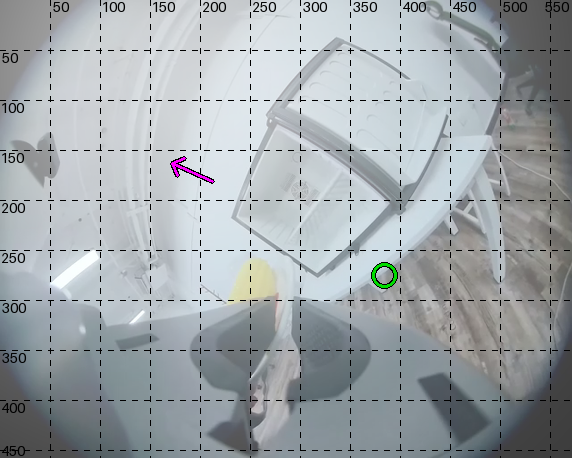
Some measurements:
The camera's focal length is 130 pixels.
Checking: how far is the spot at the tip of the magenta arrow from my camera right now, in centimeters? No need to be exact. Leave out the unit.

135

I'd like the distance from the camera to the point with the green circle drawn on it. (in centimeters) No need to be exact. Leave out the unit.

102

